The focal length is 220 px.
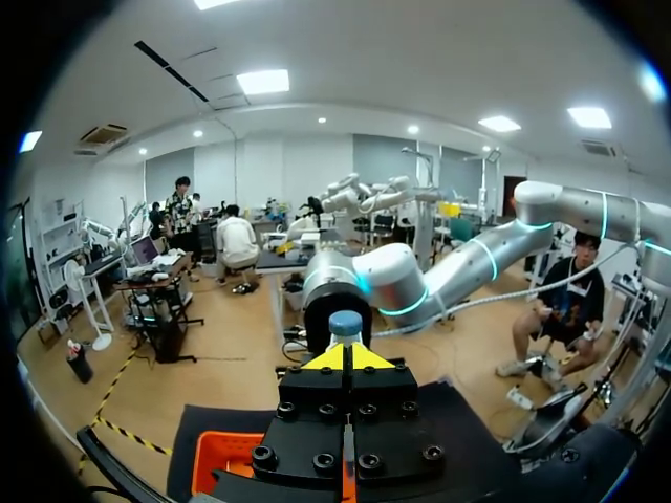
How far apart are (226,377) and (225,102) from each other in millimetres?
3342

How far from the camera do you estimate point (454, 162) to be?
5.170m

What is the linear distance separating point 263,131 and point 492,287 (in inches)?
200.67

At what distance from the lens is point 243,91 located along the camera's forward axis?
6.248ft

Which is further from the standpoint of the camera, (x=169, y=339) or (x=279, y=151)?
(x=279, y=151)

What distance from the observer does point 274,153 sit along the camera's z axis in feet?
13.461

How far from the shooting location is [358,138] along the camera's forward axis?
15.009 ft

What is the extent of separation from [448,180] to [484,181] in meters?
1.370

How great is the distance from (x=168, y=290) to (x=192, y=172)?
11.443 ft

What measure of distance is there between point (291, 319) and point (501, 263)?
6.538 feet

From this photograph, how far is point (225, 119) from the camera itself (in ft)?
8.783

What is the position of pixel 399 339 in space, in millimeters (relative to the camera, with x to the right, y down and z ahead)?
(465, 665, 1820)

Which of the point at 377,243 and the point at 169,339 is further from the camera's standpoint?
the point at 377,243

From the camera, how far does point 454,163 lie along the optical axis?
16.982 ft

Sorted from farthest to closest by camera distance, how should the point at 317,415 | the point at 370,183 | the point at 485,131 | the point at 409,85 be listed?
1. the point at 370,183
2. the point at 485,131
3. the point at 409,85
4. the point at 317,415

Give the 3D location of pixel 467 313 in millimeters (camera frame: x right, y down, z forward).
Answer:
(1317, 561, 2139)

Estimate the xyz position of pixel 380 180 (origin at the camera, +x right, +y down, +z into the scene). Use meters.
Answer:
(0.796, -1.939, 4.991)

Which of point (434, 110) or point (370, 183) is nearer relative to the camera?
point (434, 110)

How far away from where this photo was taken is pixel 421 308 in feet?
1.231

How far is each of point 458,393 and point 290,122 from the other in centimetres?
435.9

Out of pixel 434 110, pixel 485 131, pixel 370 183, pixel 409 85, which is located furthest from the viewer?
pixel 370 183

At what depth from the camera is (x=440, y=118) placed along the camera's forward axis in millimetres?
3160

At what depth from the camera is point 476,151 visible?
4.821m
